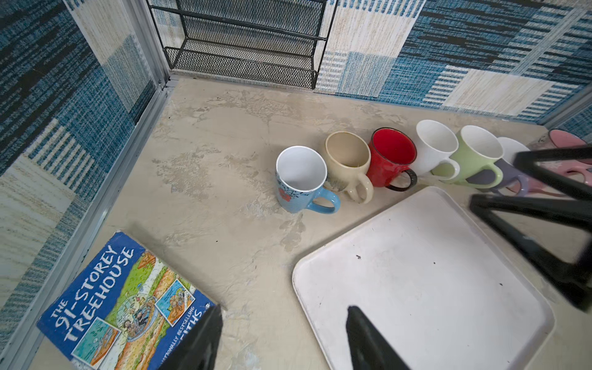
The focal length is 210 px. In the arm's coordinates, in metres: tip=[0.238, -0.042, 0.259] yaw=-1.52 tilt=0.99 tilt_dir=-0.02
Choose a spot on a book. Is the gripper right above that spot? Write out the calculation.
Book: pixel (128, 309)
Spot straight below the gripper: (264, 304)
Gap right in the image ≈ -0.175 m
Gap up in the image ≈ -0.004 m
Image right, in the arm's axes = (cos(yaw), sin(yaw)) = (cos(-1.52), sin(-1.52)) = (0.051, -0.999)
Image up, in the arm's axes = (-sin(yaw), cos(yaw)) = (0.999, 0.051)
Move = gap right × image right + gap up × image up = -0.175 × (0.051, -0.999) + (-0.004) × (0.999, 0.051) = (-0.013, 0.175) m
Goal = tip + move = (0.238, -0.042) + (-0.013, 0.175) = (0.225, 0.133) m
Length of the move = √((-0.013)² + 0.175²) = 0.175 m
Lined up (within 0.02 m)? 0.175 ≥ 0.02, so no
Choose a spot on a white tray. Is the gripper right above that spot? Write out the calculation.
White tray: pixel (459, 312)
Spot straight below the gripper: (264, 304)
Gap right in the image ≈ 0.317 m
Gap up in the image ≈ -0.012 m
Image right, in the arm's axes = (cos(yaw), sin(yaw)) = (cos(-1.52), sin(-1.52)) = (0.051, -0.999)
Image up, in the arm's axes = (-sin(yaw), cos(yaw)) = (0.999, 0.051)
Move = gap right × image right + gap up × image up = 0.317 × (0.051, -0.999) + (-0.012) × (0.999, 0.051) = (0.004, -0.317) m
Goal = tip + move = (0.238, -0.042) + (0.004, -0.317) = (0.242, -0.359) m
Length of the move = √(0.004² + (-0.317)²) = 0.317 m
Lined up (within 0.02 m)? 0.317 ≥ 0.02, so no
